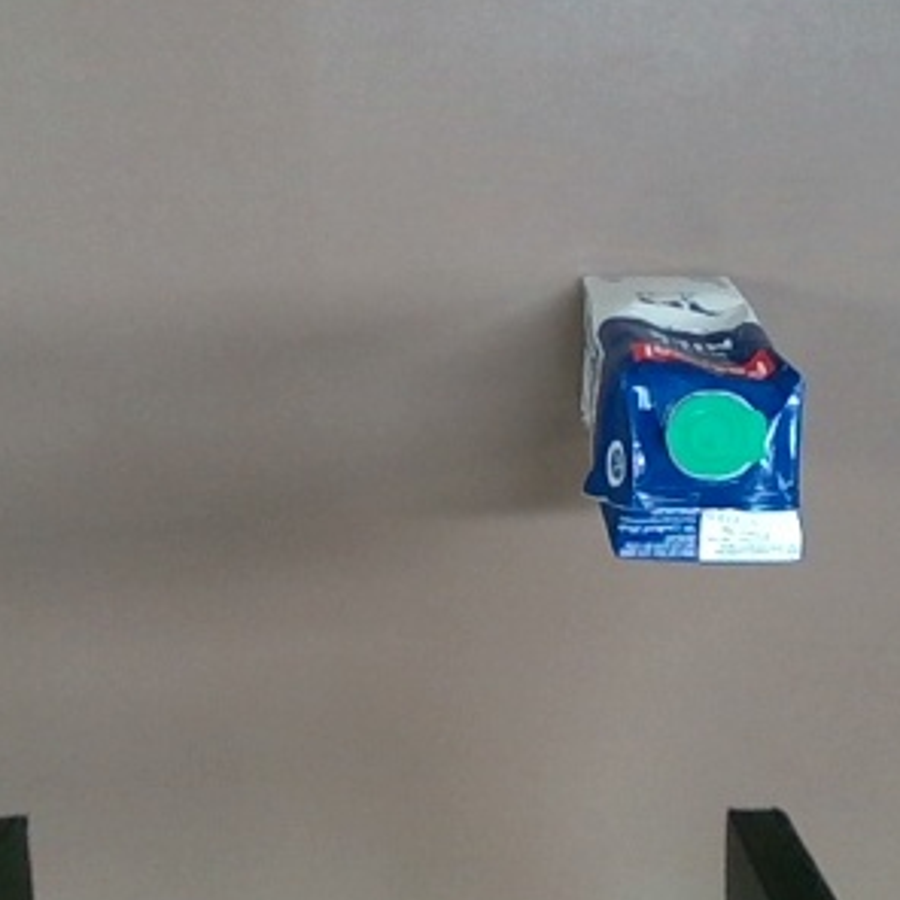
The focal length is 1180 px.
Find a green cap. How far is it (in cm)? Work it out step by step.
Pixel: (716, 430)
Endpoints: (667, 436), (767, 436)
Size in the image = 767 − 667 = 100 px
True size ≈ 3.5 cm
Distance = focal length × true size ÷ size in the image = 1180 × 3.5 ÷ 100 = 41.3 cm
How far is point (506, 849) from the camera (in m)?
0.689
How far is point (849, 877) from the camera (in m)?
0.687
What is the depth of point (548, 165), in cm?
59.6
